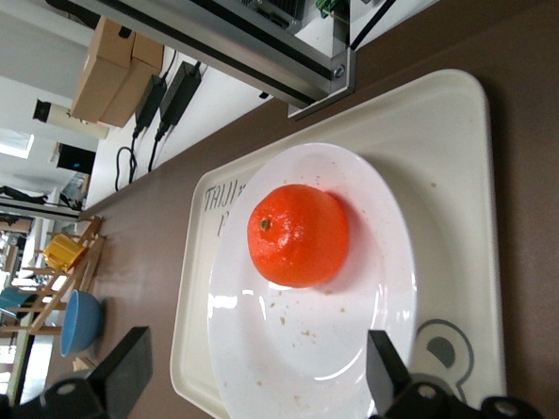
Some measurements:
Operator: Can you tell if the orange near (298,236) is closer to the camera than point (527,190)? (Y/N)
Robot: N
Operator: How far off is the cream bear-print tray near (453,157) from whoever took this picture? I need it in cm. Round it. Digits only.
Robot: 22
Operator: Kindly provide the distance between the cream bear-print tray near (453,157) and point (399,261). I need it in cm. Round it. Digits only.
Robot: 7
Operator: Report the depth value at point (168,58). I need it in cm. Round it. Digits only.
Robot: 80
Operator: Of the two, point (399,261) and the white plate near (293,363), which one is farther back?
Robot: white plate near (293,363)
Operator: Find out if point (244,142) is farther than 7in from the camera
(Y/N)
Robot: Y
